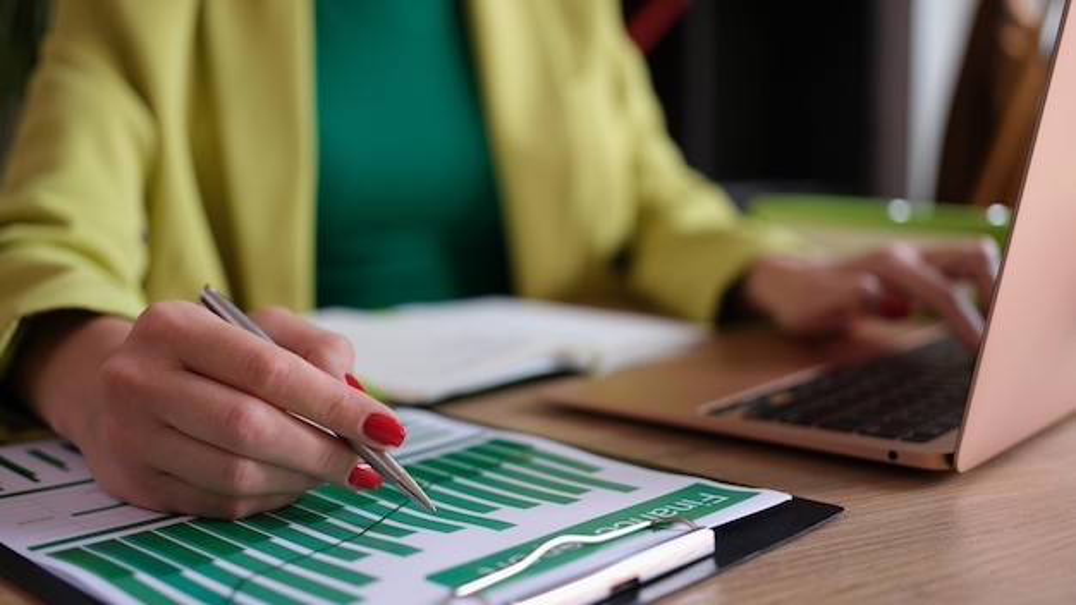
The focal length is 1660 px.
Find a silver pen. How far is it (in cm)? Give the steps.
Position in the image: (360, 449)
Edges: (203, 287), (435, 509)
Size in pixels = √((435 - 203)² + (509 - 287)²) = 321 px
True size ≈ 12.1 cm
Distance from the camera = focal length · true size / size in pixels = 1660 · 12.1 / 321 = 62.6 cm
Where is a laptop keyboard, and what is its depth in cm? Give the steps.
Position in the image: (879, 396)
Edges: (722, 409), (970, 382)
Size in pixels = √((970 - 722)² + (409 - 382)²) = 249 px
True size ≈ 11.9 cm
Distance from the camera = focal length · true size / size in pixels = 1660 · 11.9 / 249 = 79.3 cm
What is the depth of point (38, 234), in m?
0.802
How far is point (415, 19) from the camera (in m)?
1.147
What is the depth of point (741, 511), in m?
0.628
